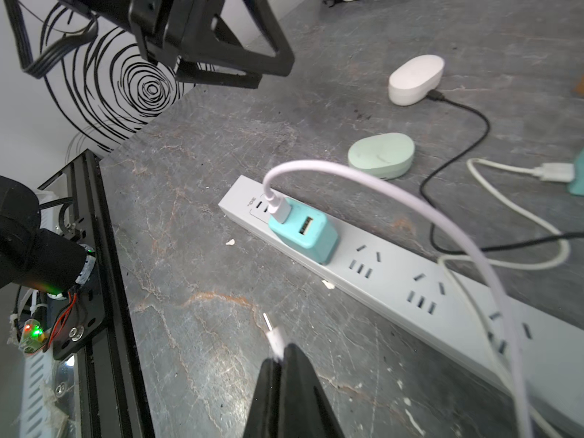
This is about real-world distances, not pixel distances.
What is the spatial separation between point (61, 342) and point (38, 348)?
0.04 m

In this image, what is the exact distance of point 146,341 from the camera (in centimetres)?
25.8

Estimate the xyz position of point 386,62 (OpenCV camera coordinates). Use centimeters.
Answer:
(14.6, -22.7, 39.2)

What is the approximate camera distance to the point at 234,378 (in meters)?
0.21

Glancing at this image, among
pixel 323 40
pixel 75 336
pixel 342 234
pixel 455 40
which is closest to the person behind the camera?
pixel 342 234

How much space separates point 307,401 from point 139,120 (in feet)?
2.24

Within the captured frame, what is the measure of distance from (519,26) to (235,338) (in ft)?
1.70

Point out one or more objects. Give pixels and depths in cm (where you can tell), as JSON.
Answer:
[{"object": "white power strip", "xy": [401, 288], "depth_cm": 18.9}, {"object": "teal charger", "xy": [302, 227], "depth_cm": 19.6}, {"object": "pale cable", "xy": [420, 204]}]

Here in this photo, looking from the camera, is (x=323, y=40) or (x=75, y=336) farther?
(x=323, y=40)

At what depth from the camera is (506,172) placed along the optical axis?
240mm

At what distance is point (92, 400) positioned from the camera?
0.772 ft

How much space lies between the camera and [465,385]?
17.8 cm

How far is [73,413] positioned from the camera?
0.23 metres

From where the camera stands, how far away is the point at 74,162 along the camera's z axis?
499 mm

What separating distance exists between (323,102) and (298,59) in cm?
16.4

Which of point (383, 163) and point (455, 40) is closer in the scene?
point (383, 163)

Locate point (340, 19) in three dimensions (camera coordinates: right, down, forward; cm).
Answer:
(10.1, -39.3, 52.3)

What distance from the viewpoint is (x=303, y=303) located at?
232 millimetres
